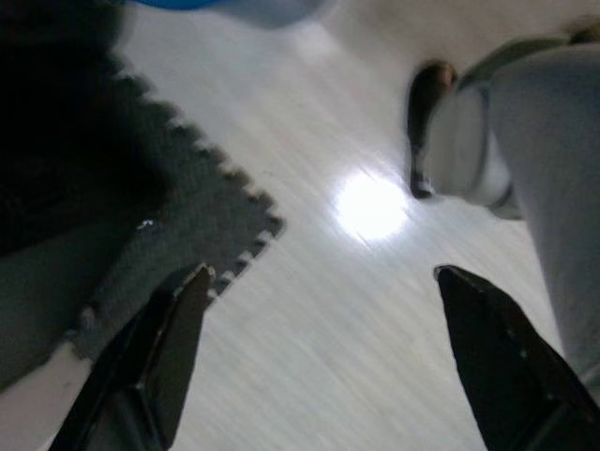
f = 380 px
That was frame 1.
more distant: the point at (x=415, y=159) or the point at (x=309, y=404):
the point at (x=309, y=404)
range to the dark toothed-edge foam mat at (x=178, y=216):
0.650 meters
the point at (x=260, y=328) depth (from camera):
0.704 meters
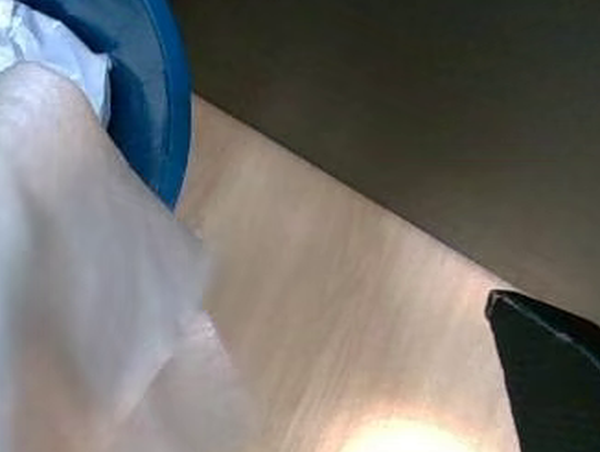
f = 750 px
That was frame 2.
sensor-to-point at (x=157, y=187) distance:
0.422 meters
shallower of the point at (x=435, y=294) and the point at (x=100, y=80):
the point at (x=100, y=80)
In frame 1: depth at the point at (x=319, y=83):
0.563 meters
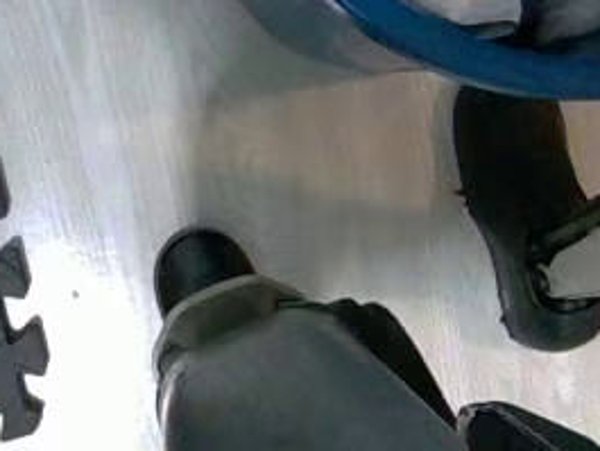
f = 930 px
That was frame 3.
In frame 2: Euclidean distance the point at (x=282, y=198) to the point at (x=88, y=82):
0.281 meters
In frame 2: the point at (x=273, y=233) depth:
0.713 meters
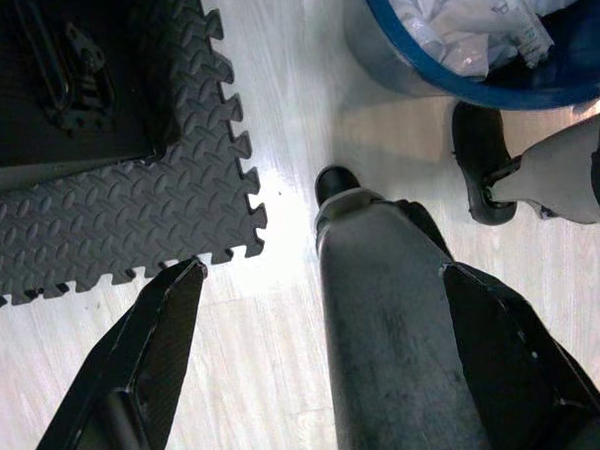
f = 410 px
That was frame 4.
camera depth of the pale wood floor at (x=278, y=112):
0.566 meters
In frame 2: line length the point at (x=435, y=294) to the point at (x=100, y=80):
0.427 meters
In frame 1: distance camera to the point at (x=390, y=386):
0.698 meters
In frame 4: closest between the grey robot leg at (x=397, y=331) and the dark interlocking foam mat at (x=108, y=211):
the grey robot leg
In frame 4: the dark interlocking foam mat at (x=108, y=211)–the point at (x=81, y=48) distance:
0.279 meters
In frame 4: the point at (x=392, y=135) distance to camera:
0.570 meters
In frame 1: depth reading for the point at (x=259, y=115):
0.589 meters
